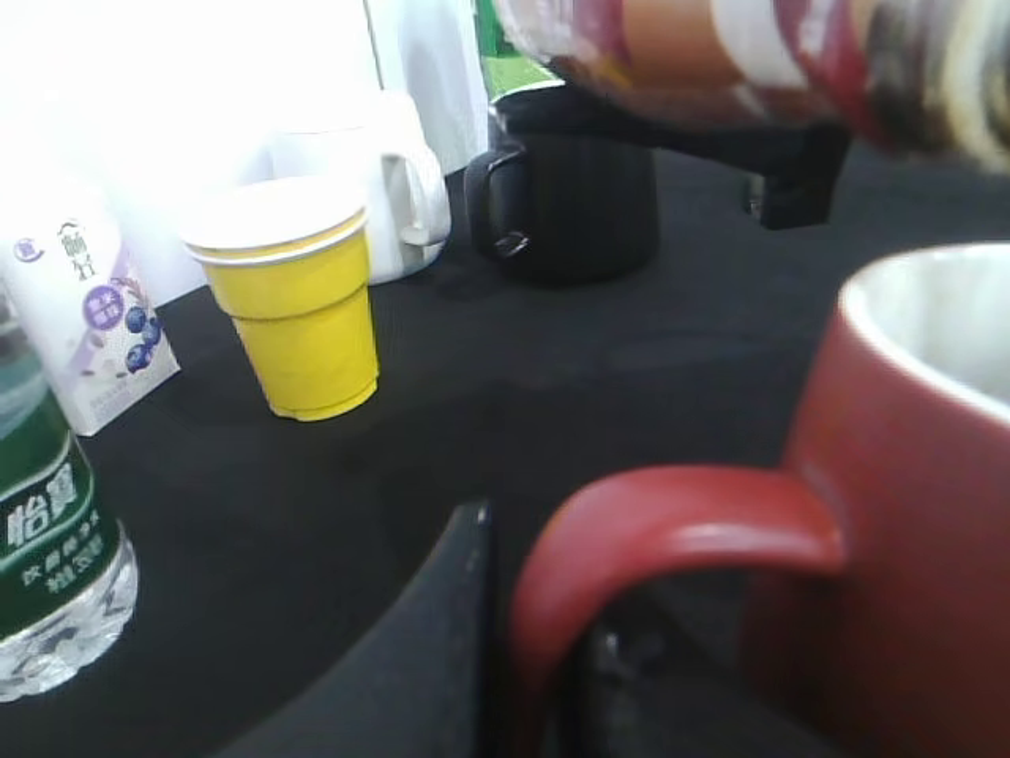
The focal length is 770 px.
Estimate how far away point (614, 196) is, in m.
0.38
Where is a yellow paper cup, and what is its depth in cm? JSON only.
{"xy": [299, 299], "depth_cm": 28.9}
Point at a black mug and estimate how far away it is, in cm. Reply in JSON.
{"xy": [578, 207], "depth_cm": 38.2}
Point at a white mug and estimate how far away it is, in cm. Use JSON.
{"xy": [377, 176], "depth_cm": 40.8}
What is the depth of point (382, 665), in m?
0.07
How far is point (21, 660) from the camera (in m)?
0.21
